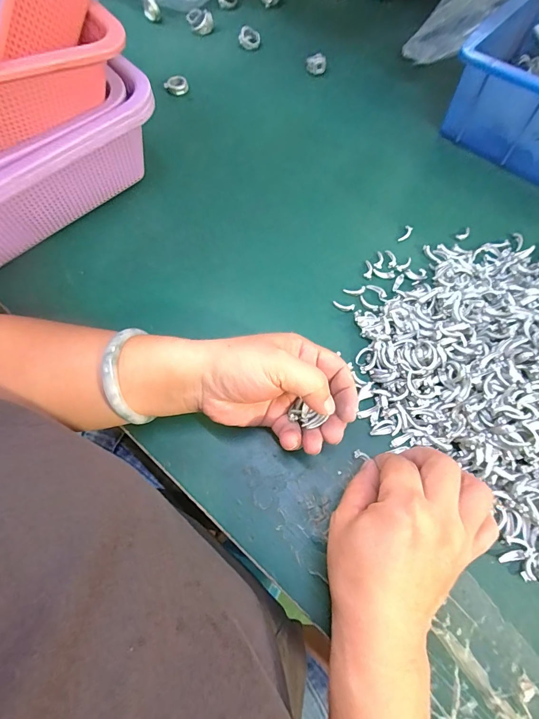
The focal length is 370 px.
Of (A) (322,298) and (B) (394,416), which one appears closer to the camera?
(B) (394,416)

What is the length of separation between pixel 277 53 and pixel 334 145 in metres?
0.19

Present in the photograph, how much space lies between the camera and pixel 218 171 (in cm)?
40.6

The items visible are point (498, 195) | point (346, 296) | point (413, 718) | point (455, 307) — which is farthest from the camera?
point (498, 195)

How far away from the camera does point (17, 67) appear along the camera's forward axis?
0.24 metres

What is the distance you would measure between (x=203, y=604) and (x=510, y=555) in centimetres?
20.8

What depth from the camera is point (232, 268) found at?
358 millimetres

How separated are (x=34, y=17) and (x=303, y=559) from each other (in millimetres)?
415

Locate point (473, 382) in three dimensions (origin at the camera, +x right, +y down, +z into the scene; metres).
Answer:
(0.150, 0.017, 0.272)

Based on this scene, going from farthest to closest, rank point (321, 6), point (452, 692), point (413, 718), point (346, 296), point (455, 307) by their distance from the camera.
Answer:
point (321, 6)
point (346, 296)
point (455, 307)
point (452, 692)
point (413, 718)

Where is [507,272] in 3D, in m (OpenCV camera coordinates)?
(0.214, -0.078, 0.330)

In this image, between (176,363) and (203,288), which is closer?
(176,363)

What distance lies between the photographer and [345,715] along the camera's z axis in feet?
0.60

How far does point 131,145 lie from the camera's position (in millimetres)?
333

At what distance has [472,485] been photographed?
225 millimetres

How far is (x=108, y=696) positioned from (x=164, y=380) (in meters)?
0.16

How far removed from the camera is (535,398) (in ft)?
0.85

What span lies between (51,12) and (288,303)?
0.904 feet

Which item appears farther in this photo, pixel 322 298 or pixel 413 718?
pixel 322 298

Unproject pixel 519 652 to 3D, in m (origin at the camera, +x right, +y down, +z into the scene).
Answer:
(0.157, 0.184, 0.231)

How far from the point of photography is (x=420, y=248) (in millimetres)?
357

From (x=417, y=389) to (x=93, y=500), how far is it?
23.1 centimetres

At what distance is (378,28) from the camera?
0.51 metres
